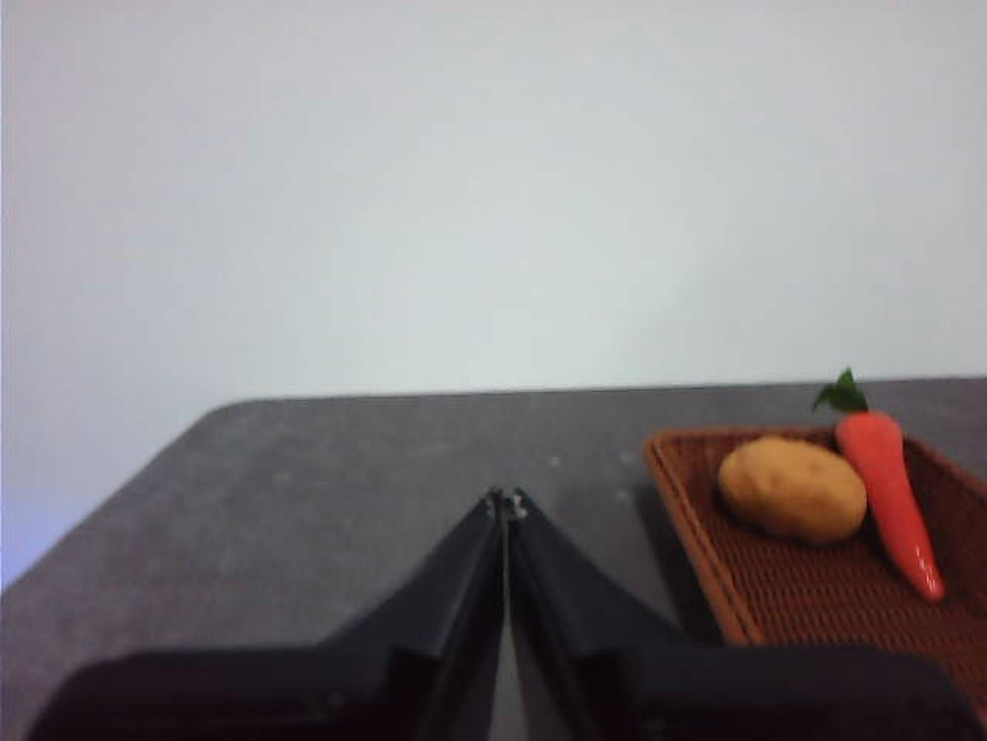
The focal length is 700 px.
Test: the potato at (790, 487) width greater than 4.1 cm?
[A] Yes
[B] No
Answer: [A] Yes
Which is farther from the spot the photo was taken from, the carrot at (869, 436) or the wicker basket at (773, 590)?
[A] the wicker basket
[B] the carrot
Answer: [B] the carrot
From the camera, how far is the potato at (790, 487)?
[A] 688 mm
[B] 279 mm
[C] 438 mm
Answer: [C] 438 mm
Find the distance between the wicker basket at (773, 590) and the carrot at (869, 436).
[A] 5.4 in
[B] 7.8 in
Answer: [A] 5.4 in
